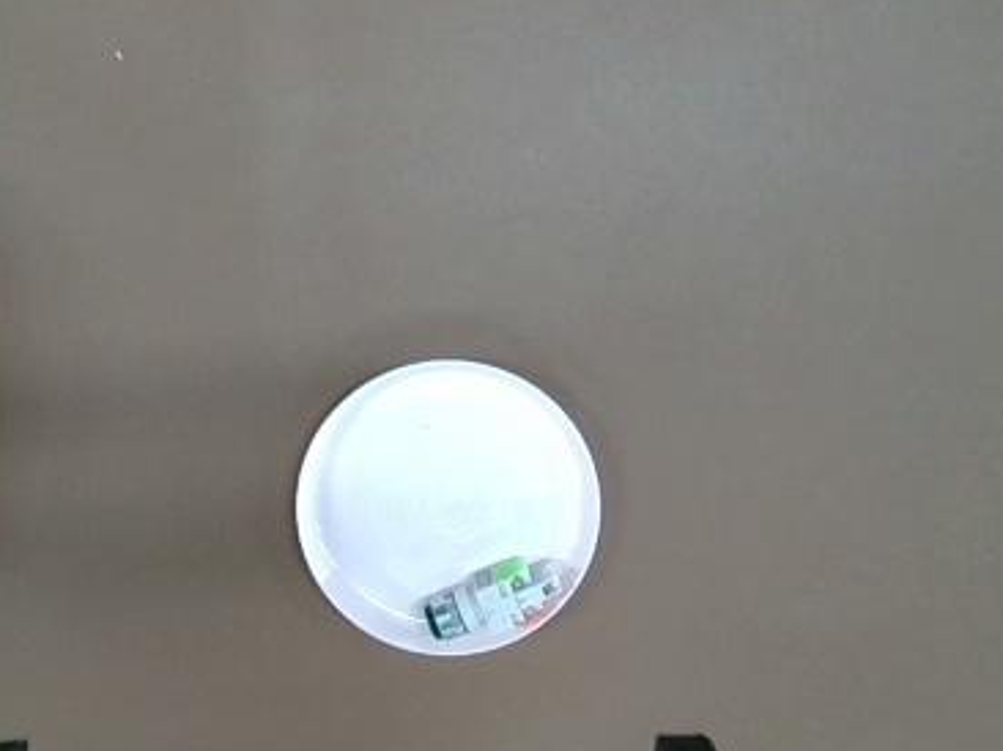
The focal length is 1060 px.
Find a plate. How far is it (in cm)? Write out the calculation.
Pixel: (448, 470)
Endpoints: (297, 507), (598, 507)
Apparent size = 598 - 297 = 301 px
Physical size ≈ 18.4 cm
Distance = focal length × physical size / apparent size = 1060 × 18.4 / 301 = 64.8 cm
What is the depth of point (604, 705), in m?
0.677
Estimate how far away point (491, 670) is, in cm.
67.6
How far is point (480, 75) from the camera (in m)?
0.626
